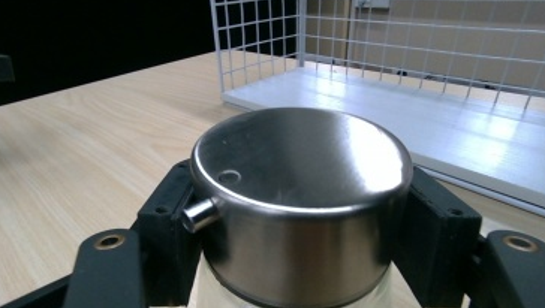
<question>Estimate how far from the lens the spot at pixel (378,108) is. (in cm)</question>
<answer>34.4</answer>
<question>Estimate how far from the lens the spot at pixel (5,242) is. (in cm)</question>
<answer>20.4</answer>
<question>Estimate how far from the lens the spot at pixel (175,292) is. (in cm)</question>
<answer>6.6</answer>
